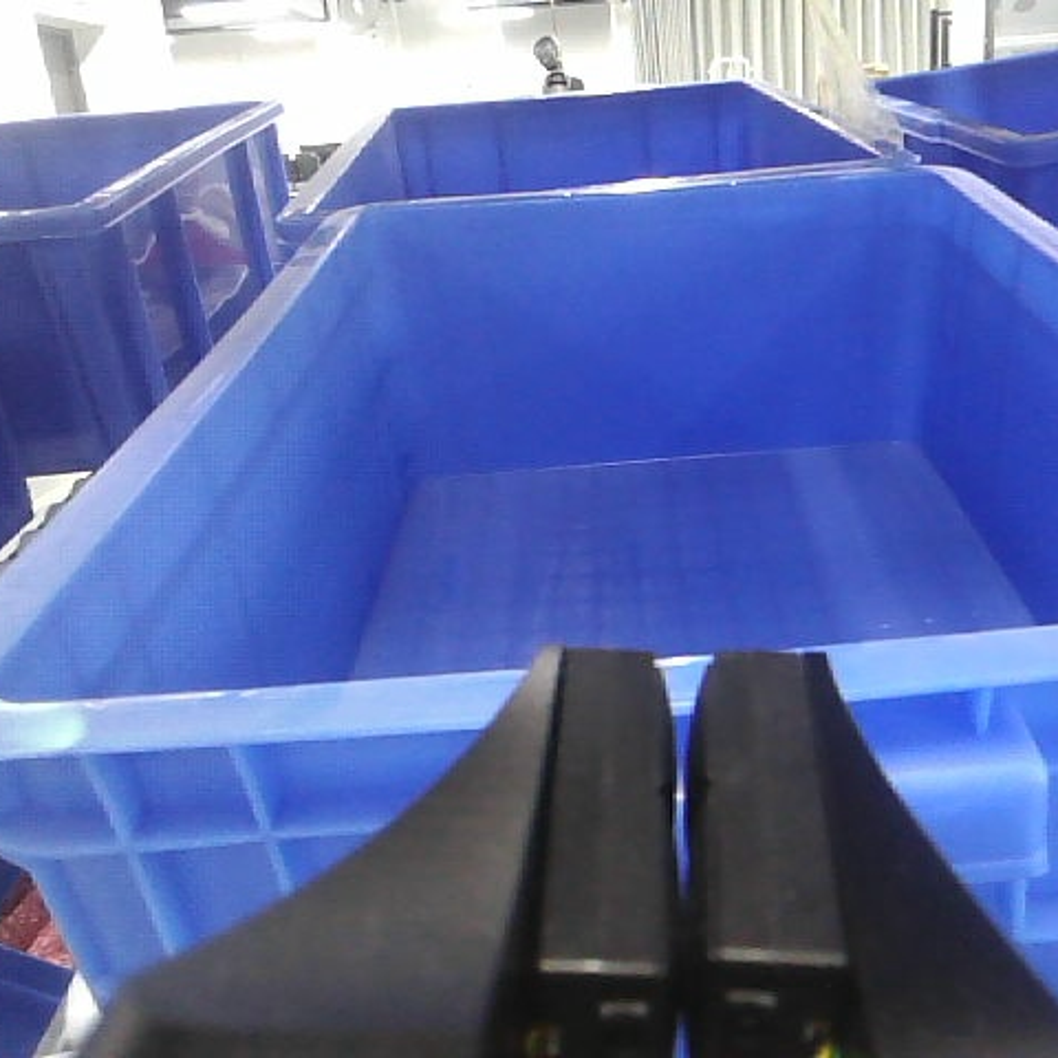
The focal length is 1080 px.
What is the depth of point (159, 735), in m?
0.195
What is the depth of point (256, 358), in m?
0.383
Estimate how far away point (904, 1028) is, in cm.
6.4
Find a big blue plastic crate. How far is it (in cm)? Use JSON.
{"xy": [728, 126], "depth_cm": 94.3}
